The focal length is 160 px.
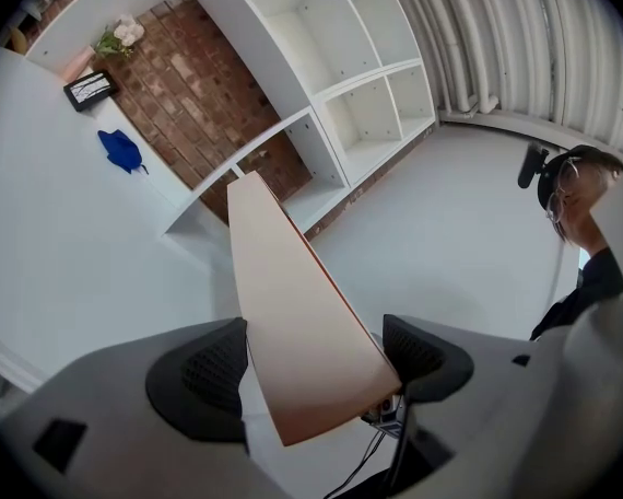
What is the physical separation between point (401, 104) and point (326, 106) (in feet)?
1.420

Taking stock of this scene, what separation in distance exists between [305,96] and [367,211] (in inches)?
25.91

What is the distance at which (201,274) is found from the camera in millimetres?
392

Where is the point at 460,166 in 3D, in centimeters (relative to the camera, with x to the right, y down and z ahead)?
(87.9, -47.9, 69.3)

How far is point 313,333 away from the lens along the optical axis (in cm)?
7.4

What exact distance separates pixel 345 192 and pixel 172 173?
0.588m

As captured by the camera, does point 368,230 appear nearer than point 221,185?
No

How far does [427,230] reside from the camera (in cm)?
62.0

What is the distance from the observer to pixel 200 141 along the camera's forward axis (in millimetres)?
473

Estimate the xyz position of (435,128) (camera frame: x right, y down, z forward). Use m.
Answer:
(1.080, -1.049, 1.008)

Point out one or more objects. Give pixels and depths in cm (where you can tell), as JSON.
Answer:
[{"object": "shelf", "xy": [342, 60]}, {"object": "box", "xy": [297, 312], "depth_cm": 8.2}, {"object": "brick wall", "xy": [204, 83]}]

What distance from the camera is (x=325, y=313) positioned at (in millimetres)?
78

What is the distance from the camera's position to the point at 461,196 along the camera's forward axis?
1.987 feet

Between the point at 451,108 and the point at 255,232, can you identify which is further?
the point at 451,108

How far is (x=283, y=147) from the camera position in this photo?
62.9cm

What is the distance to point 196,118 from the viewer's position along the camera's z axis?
42.2cm

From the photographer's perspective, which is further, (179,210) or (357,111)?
(357,111)

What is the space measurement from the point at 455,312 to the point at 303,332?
596mm
